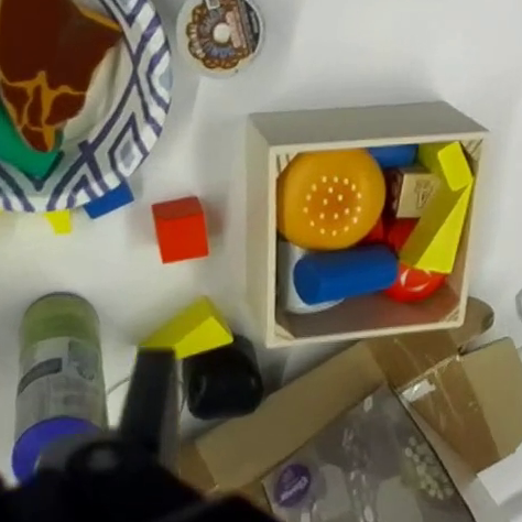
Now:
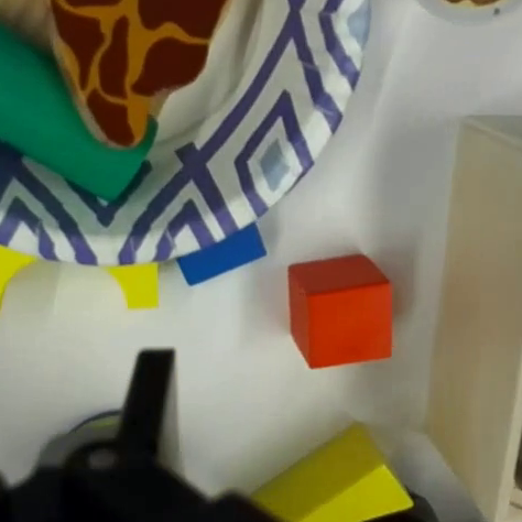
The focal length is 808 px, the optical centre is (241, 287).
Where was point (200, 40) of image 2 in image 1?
[81, 92]
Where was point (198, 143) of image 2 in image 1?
[90, 140]
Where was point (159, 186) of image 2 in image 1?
[68, 166]
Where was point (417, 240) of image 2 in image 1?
[228, 187]
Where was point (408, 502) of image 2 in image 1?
[230, 339]
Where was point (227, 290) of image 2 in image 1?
[116, 220]
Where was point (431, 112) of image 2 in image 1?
[227, 114]
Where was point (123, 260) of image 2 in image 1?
[49, 209]
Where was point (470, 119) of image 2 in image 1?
[249, 117]
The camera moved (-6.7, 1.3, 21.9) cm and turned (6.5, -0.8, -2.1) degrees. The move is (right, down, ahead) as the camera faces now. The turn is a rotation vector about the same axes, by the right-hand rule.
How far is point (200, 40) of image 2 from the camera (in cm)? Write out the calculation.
Match in image 1: (81, 92)
Lens distortion: small
Corrected for the turn = (81, 92) rotated by (-6.5, 0.8, 2.1) degrees = (101, 182)
Parallax in y = 182 − 40 = 142 px
Pixels from centre = 182 − 287 = -105 px
Depth = (focal length × move down − pixels from centre × move ahead) ÷ parallax = (808 × 1.3 − (-105) × 21.9) ÷ 142 = (1050.4 − (-2299.5)) ÷ 142 = 3349.9 ÷ 142 = 23.6 cm
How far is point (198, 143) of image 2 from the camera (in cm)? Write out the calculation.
Match in image 1: (90, 140)
Lens distortion: small
Corrected for the turn = (90, 140) rotated by (-6.5, 0.8, 2.1) degrees = (107, 228)
Parallax in x = 107 − 198 = -91 px
Pixels from centre = 107 − 241 = -134 px
Depth = (focal length × move right − pixels from centre × move ahead) ÷ parallax = (808 × (-6.7) − (-134) × 21.9) ÷ (-91) = (-5413.6 − (-2934.6)) ÷ (-91) = -2479 ÷ (-91) = 27.2 cm
